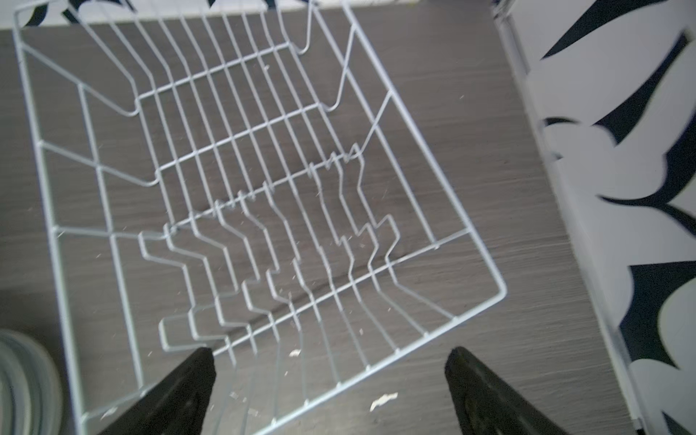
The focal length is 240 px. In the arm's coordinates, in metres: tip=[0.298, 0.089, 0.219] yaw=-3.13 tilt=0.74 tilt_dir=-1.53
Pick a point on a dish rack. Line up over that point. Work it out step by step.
Dish rack: pixel (320, 175)
Where the gripper would land: (341, 315)
Error right in the image ≈ -0.028 m
Error up in the image ≈ 0.168 m
Image right, in the arm's axes = (cos(yaw), sin(yaw)) = (cos(-3.13), sin(-3.13)) = (-1.000, -0.012)
Image up, in the arm's axes = (-sin(yaw), cos(yaw)) = (0.012, -1.000)
Move = error right × image right + error up × image up = -0.028 × (-1.000, -0.012) + 0.168 × (0.012, -1.000) = (0.030, -0.168) m
Goal = tip + move = (0.298, 0.089) + (0.030, -0.168) = (0.328, -0.079) m
Distance to move = √(0.030² + (-0.168)²) = 0.171 m
Lined up before the move (within 0.02 m)? 0.171 ≥ 0.02, so no
